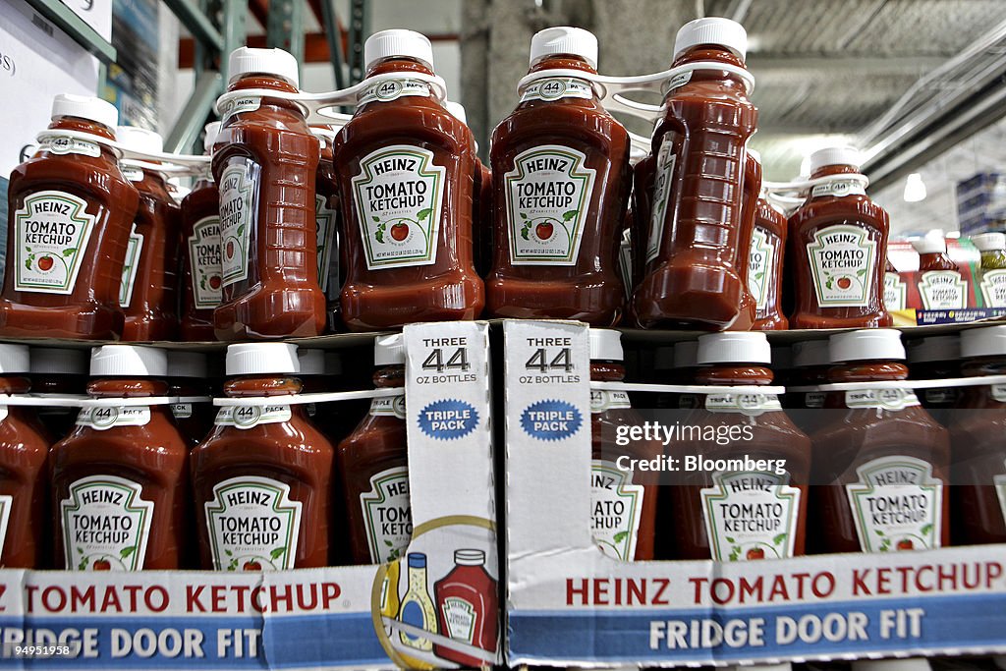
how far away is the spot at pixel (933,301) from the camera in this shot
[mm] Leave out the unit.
948
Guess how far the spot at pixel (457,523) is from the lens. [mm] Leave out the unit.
689
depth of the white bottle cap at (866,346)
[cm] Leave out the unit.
75.5
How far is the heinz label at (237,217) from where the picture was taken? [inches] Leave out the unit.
30.8
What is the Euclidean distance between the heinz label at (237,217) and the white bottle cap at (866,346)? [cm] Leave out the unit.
52.3
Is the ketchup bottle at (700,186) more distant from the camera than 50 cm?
yes
